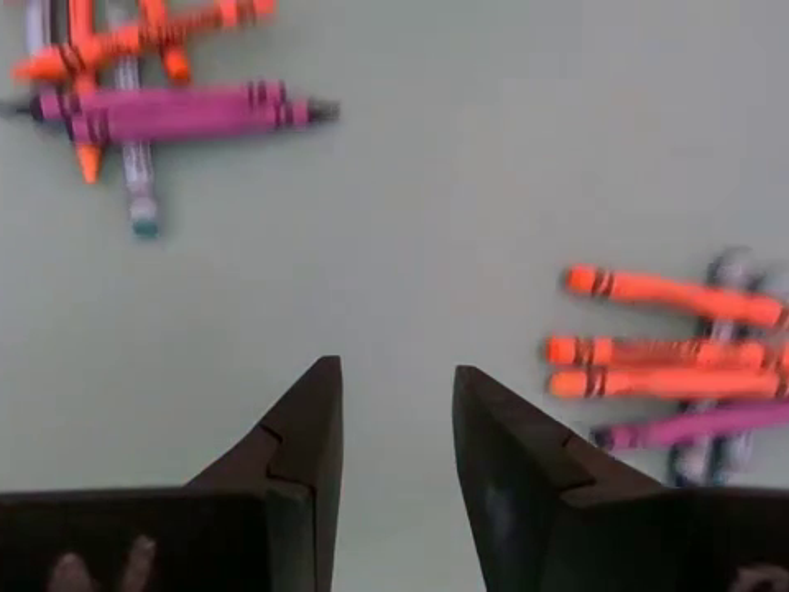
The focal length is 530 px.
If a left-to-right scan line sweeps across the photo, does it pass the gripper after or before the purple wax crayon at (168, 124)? After
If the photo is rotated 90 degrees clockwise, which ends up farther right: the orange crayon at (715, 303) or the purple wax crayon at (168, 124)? The purple wax crayon
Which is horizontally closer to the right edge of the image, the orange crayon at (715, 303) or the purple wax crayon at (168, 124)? The orange crayon
